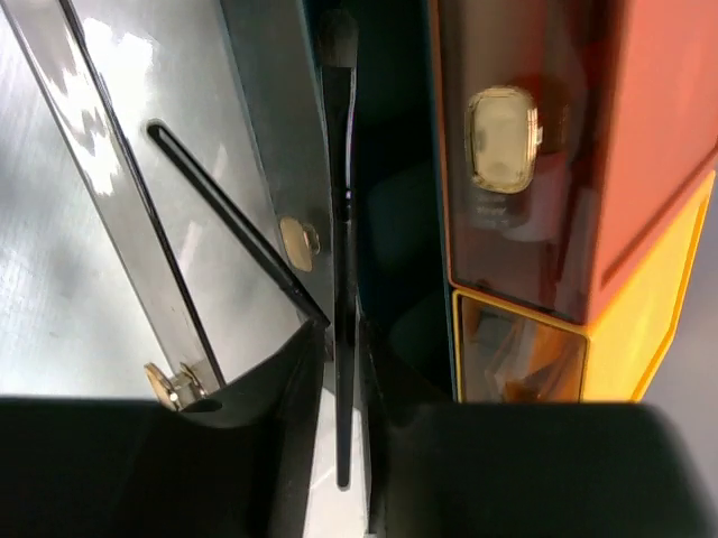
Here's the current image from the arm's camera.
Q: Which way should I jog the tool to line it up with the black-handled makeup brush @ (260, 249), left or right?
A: Left.
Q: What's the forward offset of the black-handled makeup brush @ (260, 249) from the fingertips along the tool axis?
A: 6.9cm.
